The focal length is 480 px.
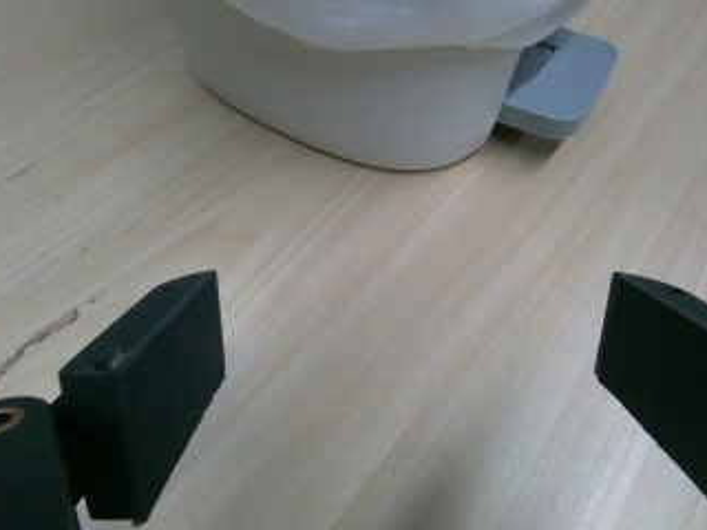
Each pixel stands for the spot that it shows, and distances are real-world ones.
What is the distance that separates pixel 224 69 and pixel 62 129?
8.5 centimetres

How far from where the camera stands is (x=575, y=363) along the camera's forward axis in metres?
0.163

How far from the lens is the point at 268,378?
6.34 inches

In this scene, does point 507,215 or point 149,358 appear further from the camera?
point 507,215

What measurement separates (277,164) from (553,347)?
0.138 metres

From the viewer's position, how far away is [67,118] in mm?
234

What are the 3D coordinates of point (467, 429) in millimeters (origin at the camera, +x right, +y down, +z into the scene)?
(36, 52, 151)

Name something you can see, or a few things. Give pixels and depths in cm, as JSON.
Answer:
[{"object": "foot pedal", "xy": [562, 85], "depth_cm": 20.4}]

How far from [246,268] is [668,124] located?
0.216 m

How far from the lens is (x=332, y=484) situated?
14.3 centimetres

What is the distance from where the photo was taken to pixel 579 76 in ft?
0.681

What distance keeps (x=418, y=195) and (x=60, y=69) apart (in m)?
0.204

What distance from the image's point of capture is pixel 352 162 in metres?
0.216

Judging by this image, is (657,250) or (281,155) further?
(281,155)

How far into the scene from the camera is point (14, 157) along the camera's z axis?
219 millimetres

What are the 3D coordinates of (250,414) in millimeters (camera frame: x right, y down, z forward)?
(-33, 48, 155)

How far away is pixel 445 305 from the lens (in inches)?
6.95
